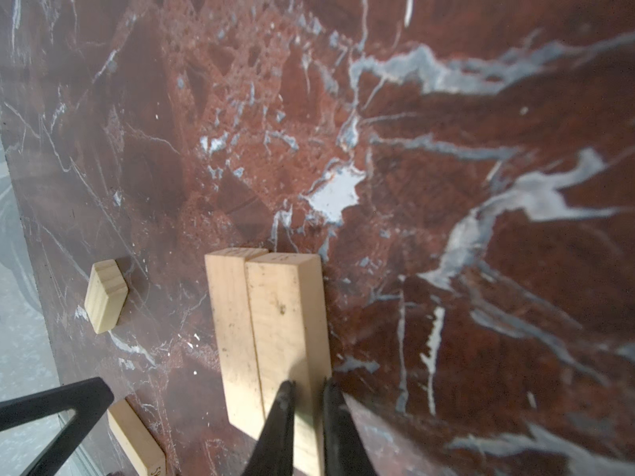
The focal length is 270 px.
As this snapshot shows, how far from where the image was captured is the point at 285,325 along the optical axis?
0.09m

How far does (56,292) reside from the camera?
33.3cm

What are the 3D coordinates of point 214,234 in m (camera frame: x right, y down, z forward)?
(-0.051, -0.002, 0.129)

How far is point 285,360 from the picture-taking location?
0.10 m

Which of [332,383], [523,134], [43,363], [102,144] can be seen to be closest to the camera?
[523,134]

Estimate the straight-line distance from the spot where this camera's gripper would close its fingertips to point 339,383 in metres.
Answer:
0.01

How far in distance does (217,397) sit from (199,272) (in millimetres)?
71

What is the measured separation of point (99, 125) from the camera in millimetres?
180

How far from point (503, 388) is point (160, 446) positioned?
10.41 inches

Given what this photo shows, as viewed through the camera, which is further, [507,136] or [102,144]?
[102,144]

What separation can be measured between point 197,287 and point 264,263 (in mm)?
72

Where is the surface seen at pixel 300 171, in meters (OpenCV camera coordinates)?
(-0.006, -0.022, 0.095)

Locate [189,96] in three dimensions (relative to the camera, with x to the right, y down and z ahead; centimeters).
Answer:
(-6.0, -6.1, 12.2)

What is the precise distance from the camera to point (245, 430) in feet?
0.38

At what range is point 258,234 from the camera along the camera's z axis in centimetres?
11.2

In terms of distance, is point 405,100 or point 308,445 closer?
point 405,100

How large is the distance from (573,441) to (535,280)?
0.04 m

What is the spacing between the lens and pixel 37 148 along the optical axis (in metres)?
0.27

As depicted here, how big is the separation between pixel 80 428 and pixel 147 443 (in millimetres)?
120

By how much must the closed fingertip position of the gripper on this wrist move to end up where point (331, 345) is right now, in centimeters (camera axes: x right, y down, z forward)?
(1.0, -1.3, 0.7)

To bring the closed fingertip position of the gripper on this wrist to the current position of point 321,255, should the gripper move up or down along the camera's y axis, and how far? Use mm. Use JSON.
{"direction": "up", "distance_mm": 45}

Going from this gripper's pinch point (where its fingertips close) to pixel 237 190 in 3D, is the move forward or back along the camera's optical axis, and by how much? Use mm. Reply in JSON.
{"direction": "forward", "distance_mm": 21}

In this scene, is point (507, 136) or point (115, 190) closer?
point (507, 136)

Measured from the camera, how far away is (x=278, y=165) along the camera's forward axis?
0.330 feet

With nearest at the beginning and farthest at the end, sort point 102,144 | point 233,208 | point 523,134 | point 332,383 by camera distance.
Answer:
point 523,134 < point 332,383 < point 233,208 < point 102,144

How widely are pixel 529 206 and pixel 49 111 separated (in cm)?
35.4

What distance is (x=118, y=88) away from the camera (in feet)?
0.52
